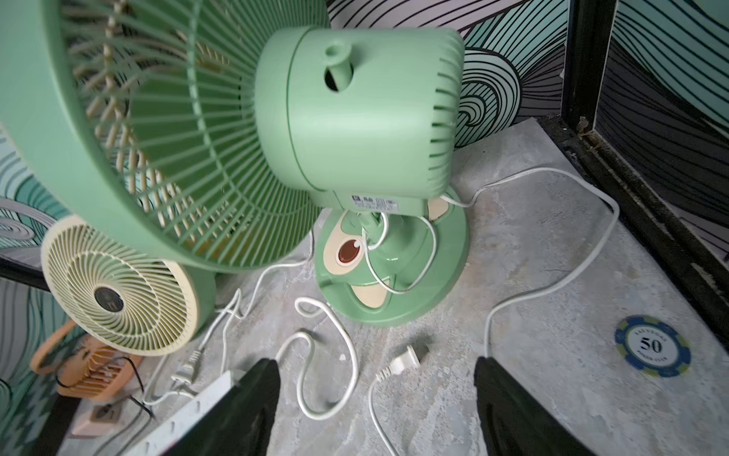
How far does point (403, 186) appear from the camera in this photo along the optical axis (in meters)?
0.156

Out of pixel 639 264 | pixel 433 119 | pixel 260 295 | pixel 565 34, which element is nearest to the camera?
pixel 433 119

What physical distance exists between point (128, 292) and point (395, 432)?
407mm

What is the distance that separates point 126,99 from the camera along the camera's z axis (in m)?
0.102

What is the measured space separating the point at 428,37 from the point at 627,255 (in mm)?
265

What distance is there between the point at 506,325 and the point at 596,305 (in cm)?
7.7

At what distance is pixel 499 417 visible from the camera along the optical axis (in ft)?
0.248

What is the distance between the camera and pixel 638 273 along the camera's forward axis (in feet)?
0.748

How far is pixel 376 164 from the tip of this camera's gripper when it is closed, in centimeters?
9.7

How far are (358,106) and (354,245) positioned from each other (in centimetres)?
23.4

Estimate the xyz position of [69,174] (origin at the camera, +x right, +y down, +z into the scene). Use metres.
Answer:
(-0.124, -0.019, 0.104)

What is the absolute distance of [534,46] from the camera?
319 millimetres

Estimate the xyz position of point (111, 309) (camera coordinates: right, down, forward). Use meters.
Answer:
(-0.386, 0.117, 0.378)

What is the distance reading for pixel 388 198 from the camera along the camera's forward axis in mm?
201

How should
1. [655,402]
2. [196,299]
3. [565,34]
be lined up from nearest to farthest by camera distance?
[655,402] → [565,34] → [196,299]

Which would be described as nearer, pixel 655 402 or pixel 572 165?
pixel 655 402

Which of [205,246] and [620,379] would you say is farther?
[620,379]

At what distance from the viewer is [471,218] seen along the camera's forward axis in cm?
33.8

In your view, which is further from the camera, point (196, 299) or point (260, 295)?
point (260, 295)

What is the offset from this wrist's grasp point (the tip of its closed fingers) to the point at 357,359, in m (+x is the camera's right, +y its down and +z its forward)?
(-0.017, 0.095, 0.201)

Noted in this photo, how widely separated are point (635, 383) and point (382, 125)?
261 millimetres

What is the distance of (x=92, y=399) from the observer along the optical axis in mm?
447

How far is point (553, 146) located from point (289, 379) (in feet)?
1.456

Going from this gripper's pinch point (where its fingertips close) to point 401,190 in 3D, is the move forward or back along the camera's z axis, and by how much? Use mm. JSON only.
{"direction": "forward", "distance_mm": 65}

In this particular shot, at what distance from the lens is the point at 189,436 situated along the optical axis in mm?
62

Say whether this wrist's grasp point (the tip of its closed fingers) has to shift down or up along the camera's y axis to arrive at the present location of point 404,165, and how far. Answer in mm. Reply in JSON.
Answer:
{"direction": "up", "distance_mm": 81}

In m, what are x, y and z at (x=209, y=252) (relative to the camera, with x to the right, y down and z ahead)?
(-0.095, 0.015, 0.149)
